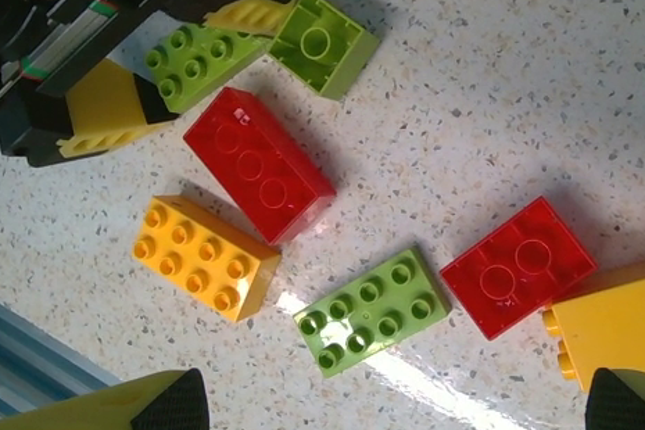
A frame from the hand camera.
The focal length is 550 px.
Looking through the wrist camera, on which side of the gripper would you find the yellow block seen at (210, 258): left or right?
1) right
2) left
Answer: 2
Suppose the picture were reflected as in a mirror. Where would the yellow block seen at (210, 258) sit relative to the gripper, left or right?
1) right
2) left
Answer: 1
